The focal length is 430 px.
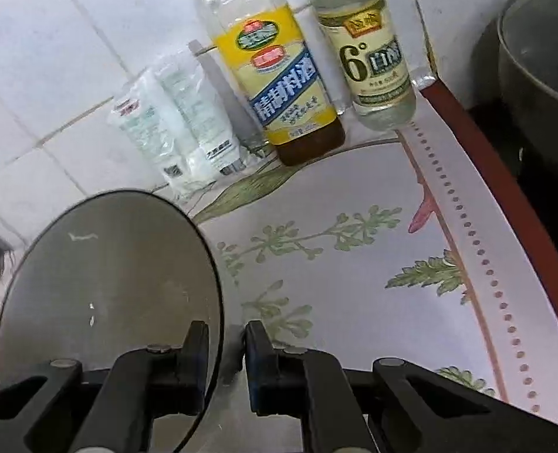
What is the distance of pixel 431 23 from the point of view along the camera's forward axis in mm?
410

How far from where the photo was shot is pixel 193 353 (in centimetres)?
10.1

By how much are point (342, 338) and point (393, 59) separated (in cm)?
25.2

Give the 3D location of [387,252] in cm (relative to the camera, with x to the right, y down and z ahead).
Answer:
(8.6, 2.1, 33.9)

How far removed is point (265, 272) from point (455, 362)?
178 mm

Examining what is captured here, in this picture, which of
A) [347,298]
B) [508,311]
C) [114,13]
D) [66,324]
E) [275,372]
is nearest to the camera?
[275,372]

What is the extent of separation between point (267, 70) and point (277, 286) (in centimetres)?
18.9

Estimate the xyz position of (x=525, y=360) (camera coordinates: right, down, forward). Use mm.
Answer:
(161, 83, 239)

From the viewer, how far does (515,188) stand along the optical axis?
12.68 inches

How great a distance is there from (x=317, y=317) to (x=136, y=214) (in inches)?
7.63

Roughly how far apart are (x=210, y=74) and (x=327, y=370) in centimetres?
38.9

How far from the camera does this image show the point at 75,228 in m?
0.171

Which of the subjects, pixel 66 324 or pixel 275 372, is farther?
pixel 66 324

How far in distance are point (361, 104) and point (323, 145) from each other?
0.057 metres

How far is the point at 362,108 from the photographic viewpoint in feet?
1.376

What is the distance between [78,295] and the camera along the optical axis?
17.3cm

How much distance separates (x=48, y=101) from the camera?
42.6 centimetres

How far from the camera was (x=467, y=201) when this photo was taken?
33.8cm

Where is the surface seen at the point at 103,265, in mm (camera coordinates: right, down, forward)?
(-75, 17, 176)

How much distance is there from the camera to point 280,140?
1.400 feet

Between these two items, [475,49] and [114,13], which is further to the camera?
[475,49]

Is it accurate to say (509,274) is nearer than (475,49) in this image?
Yes

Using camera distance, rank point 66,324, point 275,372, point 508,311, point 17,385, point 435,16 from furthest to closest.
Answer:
point 435,16 > point 508,311 > point 66,324 > point 275,372 > point 17,385
